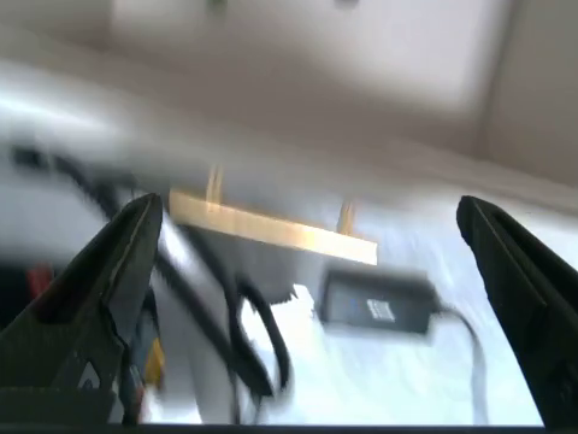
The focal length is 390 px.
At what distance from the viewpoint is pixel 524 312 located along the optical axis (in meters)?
0.09

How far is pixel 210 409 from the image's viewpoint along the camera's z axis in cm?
51.7

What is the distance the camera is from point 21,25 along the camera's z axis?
22.8 centimetres

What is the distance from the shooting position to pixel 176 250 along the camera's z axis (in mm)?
475

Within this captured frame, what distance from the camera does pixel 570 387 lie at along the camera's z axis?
0.262 ft

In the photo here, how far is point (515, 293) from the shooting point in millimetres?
97

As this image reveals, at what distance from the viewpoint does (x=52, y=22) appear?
0.840ft

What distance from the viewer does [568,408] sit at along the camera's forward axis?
0.08 metres
